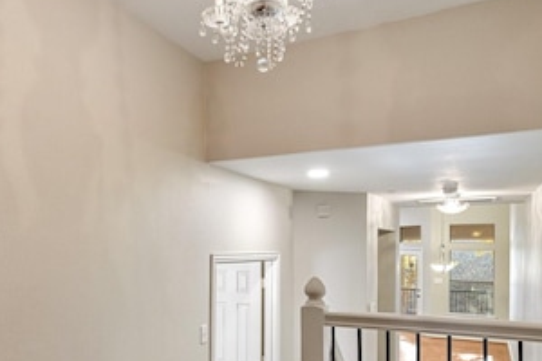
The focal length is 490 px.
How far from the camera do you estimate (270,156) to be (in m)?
3.46

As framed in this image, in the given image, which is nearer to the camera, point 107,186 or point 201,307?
point 107,186

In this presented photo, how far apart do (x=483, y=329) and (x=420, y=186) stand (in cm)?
381

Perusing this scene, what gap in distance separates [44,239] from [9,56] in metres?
0.81

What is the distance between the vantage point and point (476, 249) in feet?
41.6

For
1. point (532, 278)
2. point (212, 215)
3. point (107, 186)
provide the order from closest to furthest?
point (107, 186), point (212, 215), point (532, 278)

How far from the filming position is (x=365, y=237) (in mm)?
6029

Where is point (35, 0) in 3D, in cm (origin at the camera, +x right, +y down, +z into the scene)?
(-109, -82, 222)

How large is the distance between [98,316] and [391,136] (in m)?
2.00

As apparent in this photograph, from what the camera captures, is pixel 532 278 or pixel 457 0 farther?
pixel 532 278

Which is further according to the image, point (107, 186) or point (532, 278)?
point (532, 278)

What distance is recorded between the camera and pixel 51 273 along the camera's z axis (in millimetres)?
2131

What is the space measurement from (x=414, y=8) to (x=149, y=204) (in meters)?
1.86

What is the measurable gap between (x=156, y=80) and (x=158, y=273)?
121 cm

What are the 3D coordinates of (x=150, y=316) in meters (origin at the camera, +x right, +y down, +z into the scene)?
(-0.75, 0.84, 2.85)

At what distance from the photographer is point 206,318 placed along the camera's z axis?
3488mm

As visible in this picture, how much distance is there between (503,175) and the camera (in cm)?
461

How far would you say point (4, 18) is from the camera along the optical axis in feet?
6.72

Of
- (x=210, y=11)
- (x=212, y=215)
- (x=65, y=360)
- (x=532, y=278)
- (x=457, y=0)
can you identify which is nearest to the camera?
(x=210, y=11)

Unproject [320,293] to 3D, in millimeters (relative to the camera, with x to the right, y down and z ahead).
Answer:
(181, 452, 1947)

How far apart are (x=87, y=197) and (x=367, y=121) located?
5.73 feet

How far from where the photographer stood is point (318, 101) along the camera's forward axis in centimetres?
334

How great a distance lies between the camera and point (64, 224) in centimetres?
224
